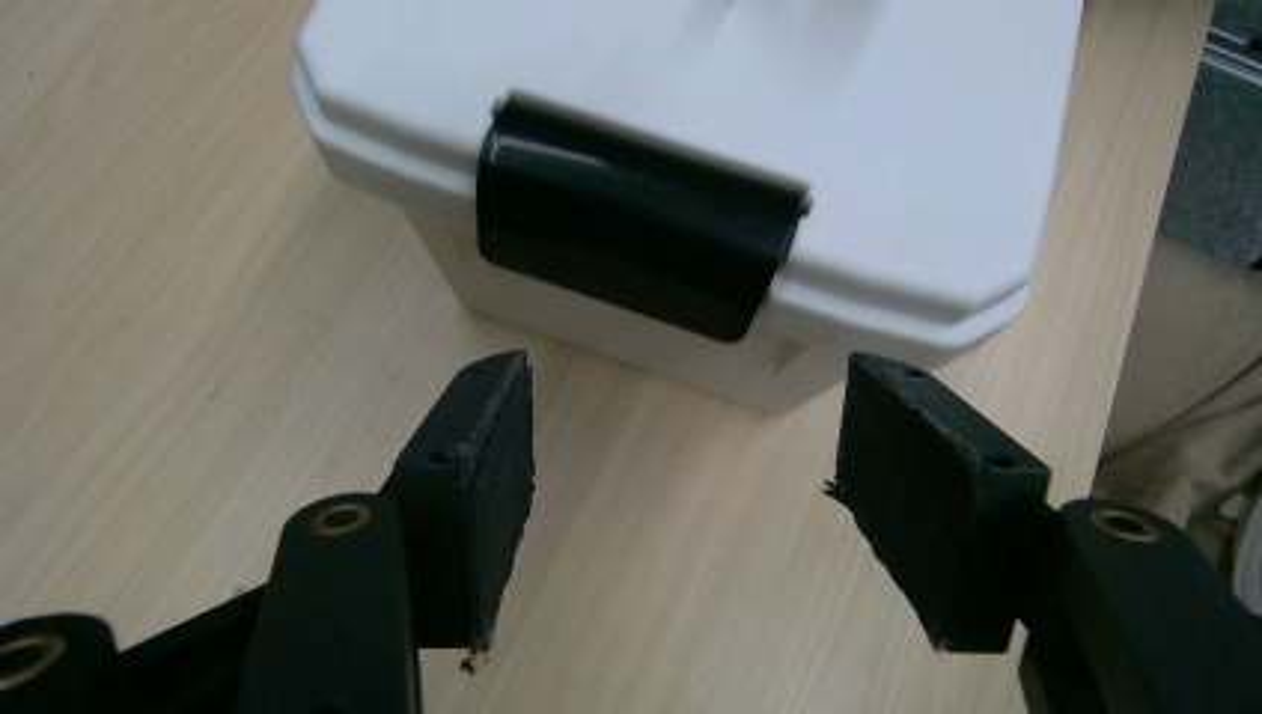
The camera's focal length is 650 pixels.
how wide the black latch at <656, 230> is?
0.037 metres
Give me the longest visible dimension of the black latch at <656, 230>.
0.064 metres
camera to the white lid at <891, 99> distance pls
0.145 metres
